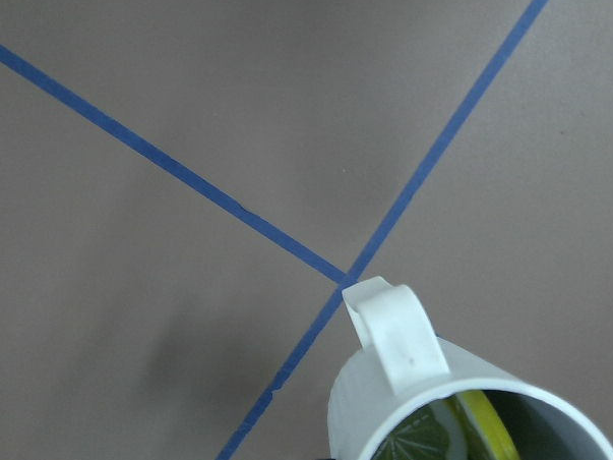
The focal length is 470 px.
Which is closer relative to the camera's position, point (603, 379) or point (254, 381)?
point (254, 381)

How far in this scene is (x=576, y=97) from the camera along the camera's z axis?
0.357 metres

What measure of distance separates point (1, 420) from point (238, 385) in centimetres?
17.8

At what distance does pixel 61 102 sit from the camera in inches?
12.84

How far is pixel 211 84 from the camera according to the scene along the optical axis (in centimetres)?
33.3

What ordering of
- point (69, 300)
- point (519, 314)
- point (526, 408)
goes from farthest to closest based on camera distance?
point (519, 314), point (69, 300), point (526, 408)

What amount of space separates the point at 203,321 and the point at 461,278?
20.0 cm

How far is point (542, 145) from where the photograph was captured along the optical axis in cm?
35.9

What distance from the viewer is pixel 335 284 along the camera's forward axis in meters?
0.360

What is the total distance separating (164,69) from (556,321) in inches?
14.02

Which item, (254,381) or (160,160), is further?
(254,381)

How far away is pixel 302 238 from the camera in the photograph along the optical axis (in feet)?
1.159

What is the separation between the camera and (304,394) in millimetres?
370

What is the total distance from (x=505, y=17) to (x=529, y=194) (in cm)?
13.2

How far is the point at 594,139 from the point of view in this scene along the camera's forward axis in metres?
0.362

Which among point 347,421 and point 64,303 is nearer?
point 347,421

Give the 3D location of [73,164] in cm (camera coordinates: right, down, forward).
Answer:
(-16.3, -4.6, 33.2)

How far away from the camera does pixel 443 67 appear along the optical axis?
345mm

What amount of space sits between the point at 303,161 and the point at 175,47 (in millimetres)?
118

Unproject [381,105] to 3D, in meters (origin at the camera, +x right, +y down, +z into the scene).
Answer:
(0.055, -0.091, 0.345)

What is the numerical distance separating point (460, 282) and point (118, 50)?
30.1 centimetres

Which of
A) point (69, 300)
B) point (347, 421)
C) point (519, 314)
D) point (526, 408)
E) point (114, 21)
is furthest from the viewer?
point (519, 314)

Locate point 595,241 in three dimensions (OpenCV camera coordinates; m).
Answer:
(0.229, 0.009, 0.373)
